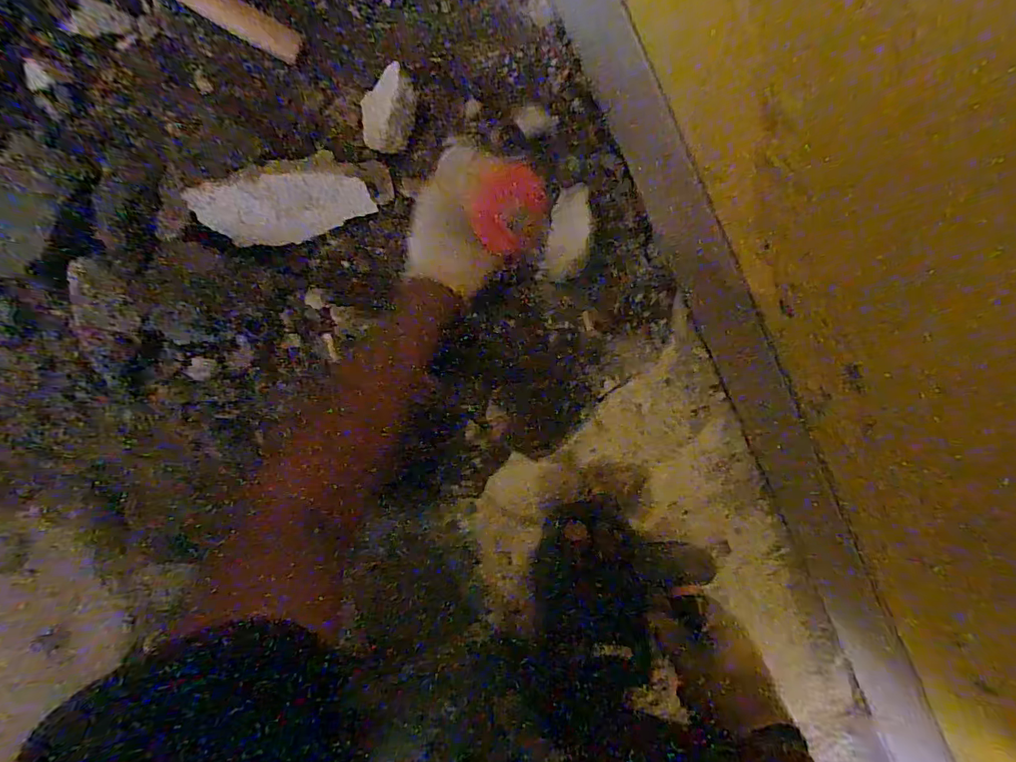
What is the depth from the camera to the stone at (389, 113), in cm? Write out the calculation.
Edges: (394, 61), (394, 154)
True size across the view ≈ 9.8 cm
Size in pixels = 154 - 61 = 93 px
Focal length ≈ 470 px
Distance = focal length * true size / size in pixels = 470 * 9.8 / 93 = 49.5 cm
